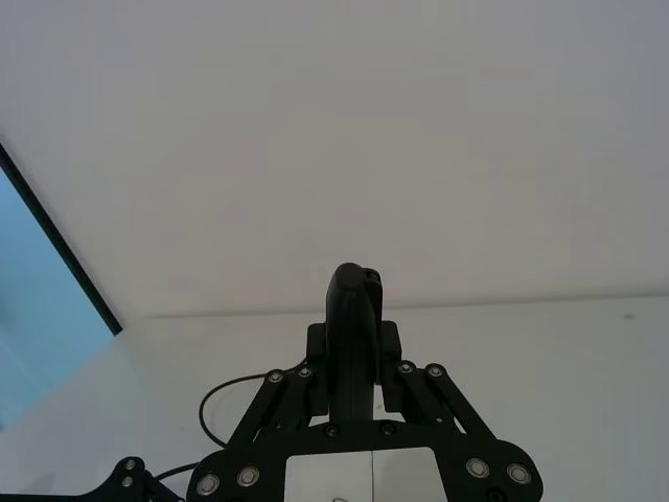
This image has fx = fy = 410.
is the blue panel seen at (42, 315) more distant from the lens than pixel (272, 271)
yes
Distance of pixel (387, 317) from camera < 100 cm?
yes
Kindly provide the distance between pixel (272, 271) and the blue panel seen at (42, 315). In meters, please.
0.641 m
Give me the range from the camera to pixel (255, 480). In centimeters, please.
9.9 cm
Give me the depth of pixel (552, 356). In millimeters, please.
448 mm
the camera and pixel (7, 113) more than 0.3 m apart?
yes
